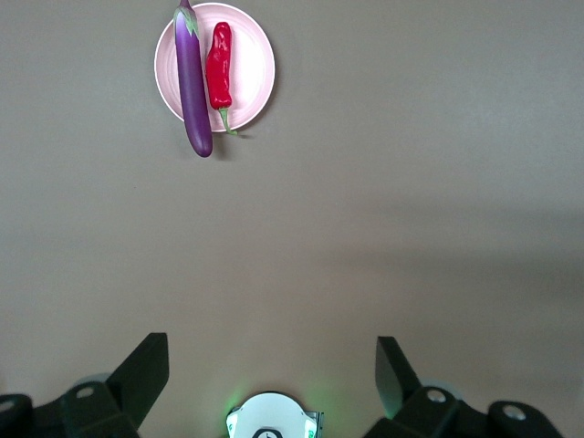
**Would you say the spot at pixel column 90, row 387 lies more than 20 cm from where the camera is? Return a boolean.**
false

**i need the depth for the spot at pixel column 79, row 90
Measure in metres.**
0.611 m.

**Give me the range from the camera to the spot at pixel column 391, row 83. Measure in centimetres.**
It's 59.1 cm away.

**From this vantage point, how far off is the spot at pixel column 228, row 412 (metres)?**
It's 0.739 m away.

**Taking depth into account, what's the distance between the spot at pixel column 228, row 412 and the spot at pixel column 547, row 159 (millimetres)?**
About 782 mm.

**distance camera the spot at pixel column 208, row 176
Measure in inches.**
Depth: 25.0 in.

